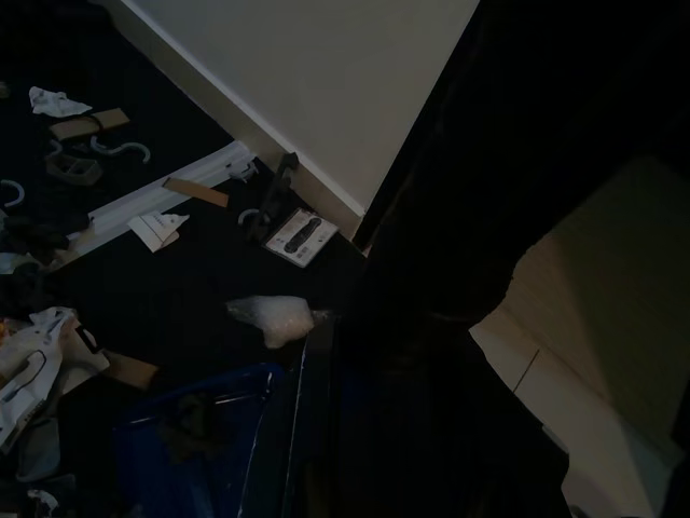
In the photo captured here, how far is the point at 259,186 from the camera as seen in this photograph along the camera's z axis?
29.48 inches

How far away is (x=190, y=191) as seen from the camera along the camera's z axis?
0.70m

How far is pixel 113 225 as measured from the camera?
63.3 cm

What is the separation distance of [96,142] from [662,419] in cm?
110.7

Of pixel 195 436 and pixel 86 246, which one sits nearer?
pixel 195 436

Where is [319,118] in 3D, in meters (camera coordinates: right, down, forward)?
(-0.040, -0.209, 0.666)

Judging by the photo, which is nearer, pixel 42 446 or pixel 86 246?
pixel 42 446

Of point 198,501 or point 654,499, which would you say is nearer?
point 198,501

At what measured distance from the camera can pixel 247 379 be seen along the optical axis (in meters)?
0.54

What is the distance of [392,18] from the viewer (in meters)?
0.50

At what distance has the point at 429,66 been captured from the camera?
0.51 meters

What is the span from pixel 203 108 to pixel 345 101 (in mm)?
324

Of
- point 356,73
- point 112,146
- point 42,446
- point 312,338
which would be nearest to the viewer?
point 312,338

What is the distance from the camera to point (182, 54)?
77.1cm

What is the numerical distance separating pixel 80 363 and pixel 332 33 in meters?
0.51

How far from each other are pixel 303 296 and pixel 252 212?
16.7 centimetres

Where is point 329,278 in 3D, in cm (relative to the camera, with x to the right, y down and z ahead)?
(-2.7, 3.8, 69.8)

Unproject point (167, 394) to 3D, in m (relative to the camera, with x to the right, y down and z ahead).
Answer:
(-0.212, 0.166, 0.518)

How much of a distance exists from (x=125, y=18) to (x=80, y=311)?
0.57 metres

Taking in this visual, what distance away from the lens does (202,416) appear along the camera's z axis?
49.1 cm

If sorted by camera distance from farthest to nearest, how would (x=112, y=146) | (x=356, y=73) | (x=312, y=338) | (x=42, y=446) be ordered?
(x=112, y=146)
(x=356, y=73)
(x=42, y=446)
(x=312, y=338)

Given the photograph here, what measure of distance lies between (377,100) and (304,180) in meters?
0.21

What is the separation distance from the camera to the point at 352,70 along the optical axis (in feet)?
1.91
